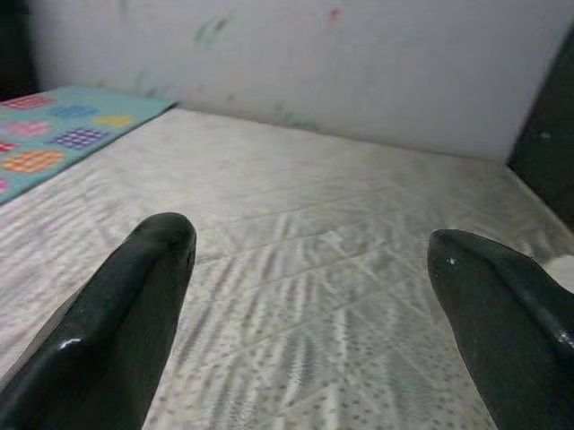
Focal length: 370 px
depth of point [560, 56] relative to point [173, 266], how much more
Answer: Roughly 39.3 inches.
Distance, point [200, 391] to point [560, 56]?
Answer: Roughly 51.3 inches.
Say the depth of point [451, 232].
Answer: Roughly 3.8 inches.
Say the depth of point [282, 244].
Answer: Roughly 28.1 inches.
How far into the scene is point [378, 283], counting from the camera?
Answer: Roughly 25.7 inches.
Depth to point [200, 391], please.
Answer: Roughly 17.2 inches.
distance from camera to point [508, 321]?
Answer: Roughly 2.7 inches.
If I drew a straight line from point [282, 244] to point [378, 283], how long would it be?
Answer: Roughly 7.7 inches.
